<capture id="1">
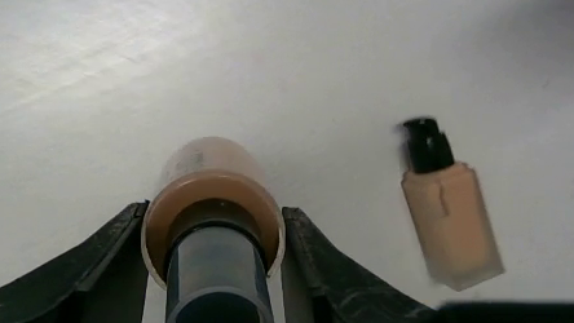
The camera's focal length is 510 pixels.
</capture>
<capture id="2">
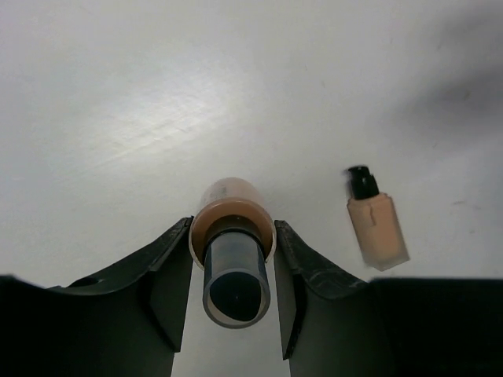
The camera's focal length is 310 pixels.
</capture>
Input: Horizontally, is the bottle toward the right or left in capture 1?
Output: Right
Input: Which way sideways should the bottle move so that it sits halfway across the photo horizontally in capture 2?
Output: Left
